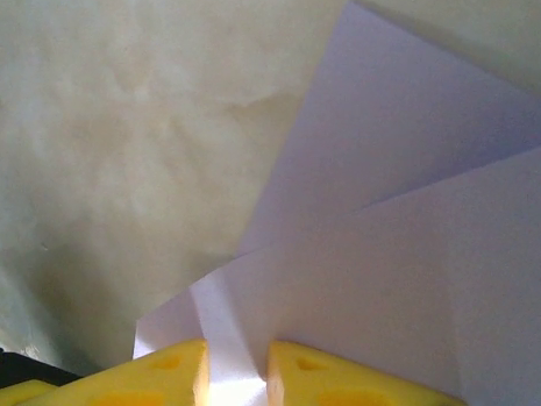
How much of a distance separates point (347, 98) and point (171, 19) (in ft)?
0.119

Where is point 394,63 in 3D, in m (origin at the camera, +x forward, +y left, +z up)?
(0.061, -0.016, 0.019)

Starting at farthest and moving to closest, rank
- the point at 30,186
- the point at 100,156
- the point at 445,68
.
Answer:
the point at 30,186 > the point at 100,156 > the point at 445,68

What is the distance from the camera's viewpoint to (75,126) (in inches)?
4.23

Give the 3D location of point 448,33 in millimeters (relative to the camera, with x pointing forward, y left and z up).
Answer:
(57, -22, 21)

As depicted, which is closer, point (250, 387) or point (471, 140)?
point (471, 140)

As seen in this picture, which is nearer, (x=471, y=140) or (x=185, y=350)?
(x=471, y=140)

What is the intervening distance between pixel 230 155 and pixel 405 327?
4.1cm

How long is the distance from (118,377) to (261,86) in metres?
0.053

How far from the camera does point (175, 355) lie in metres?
0.082

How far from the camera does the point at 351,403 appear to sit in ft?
0.240

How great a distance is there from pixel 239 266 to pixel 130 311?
0.153 feet

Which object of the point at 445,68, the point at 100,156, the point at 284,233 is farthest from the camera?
the point at 100,156

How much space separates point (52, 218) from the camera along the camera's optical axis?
0.129 metres

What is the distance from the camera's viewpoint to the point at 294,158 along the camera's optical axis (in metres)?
0.075

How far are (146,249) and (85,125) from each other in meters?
0.033

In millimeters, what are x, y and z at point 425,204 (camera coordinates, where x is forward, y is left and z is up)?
(65, -21, 0)

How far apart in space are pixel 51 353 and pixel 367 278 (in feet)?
0.443

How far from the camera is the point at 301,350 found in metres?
0.084

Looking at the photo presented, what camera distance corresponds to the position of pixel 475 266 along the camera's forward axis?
0.064 m

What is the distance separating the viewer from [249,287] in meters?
0.089

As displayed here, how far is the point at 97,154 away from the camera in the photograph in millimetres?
106

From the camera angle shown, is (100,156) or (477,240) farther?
(100,156)
